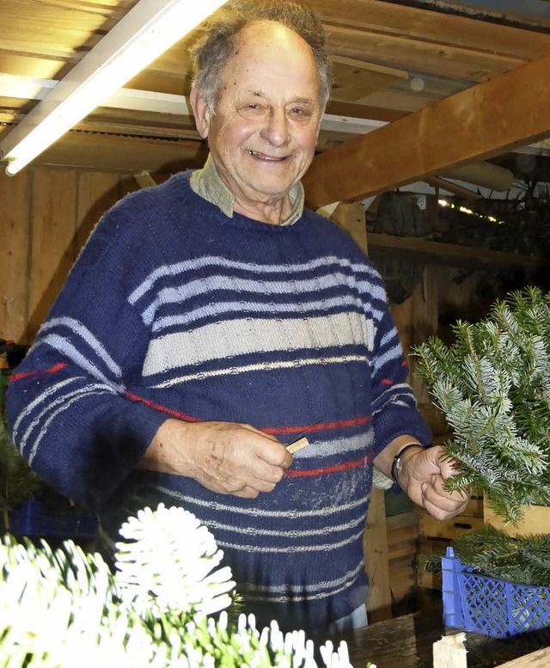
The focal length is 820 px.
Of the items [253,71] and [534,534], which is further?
[253,71]

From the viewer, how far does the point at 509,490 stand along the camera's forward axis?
1.00 meters

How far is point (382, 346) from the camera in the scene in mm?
1713

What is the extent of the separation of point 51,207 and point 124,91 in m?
1.48

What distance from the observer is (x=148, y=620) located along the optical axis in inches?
15.8

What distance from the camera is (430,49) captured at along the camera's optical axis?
8.75 feet

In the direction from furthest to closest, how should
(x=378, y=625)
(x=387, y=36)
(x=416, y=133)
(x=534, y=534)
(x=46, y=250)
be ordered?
(x=46, y=250) → (x=416, y=133) → (x=387, y=36) → (x=378, y=625) → (x=534, y=534)

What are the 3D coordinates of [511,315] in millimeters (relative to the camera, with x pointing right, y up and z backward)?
(307, 23, -1057)

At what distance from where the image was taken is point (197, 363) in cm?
136

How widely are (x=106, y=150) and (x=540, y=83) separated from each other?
2131 mm

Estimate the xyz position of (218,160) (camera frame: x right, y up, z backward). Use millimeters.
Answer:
(-108, 334, -1572)

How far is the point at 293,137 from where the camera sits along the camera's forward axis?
151cm

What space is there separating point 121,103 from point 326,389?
2089mm

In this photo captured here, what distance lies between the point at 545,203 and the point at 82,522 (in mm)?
3828

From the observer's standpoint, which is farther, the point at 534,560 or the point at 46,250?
the point at 46,250

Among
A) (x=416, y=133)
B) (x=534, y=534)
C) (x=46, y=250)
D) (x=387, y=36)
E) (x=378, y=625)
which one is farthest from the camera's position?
(x=46, y=250)

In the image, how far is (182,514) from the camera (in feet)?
1.32

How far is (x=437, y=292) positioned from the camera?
5574 mm

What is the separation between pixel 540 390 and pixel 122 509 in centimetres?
56

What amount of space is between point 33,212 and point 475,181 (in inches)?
96.8

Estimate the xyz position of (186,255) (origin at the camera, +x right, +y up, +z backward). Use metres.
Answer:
(-0.15, 0.14, -1.42)

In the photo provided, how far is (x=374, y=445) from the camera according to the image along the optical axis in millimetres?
1636

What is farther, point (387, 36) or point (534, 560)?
point (387, 36)
